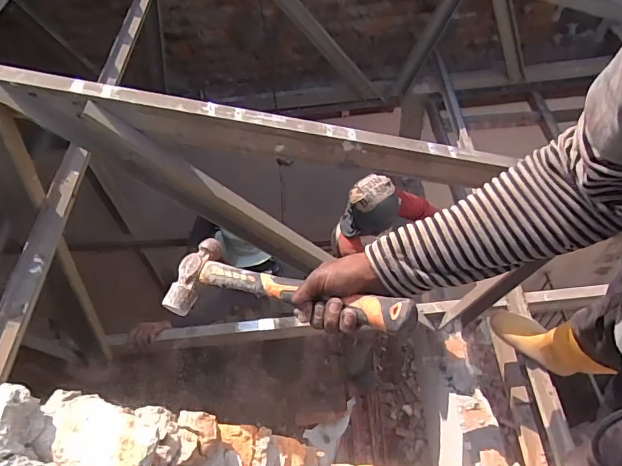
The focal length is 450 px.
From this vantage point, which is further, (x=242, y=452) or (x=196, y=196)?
(x=196, y=196)

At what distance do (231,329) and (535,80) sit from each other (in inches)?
73.17

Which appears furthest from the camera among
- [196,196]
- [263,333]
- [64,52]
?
[64,52]

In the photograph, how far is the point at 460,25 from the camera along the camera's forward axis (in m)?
2.041

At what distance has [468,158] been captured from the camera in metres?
0.924

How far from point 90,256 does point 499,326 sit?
1.805m

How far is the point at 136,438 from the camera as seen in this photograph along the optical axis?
52.0 centimetres

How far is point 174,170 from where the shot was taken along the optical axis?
0.858 meters

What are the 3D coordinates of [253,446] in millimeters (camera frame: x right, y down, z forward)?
(-88, 322, 664)

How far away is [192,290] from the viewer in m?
0.637

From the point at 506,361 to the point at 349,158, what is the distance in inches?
41.41

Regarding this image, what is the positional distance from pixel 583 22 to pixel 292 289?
233.5 cm

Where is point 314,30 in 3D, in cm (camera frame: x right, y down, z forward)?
(1.7, -90.5, 203.0)

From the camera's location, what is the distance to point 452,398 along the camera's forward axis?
175.8 cm

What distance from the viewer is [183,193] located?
909 millimetres

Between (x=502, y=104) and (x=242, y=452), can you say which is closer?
(x=242, y=452)

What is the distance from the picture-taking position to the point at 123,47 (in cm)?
131.7

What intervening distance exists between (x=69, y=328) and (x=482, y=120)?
2.091 meters

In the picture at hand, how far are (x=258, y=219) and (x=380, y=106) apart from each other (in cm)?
171.9

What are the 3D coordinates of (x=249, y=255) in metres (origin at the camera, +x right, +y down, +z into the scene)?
(-0.219, 0.080, 1.590)

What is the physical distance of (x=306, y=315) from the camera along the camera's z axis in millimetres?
495

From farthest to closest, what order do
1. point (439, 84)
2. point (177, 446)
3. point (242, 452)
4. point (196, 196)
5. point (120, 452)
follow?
point (439, 84) > point (196, 196) > point (242, 452) > point (177, 446) > point (120, 452)

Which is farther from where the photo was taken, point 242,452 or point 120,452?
point 242,452
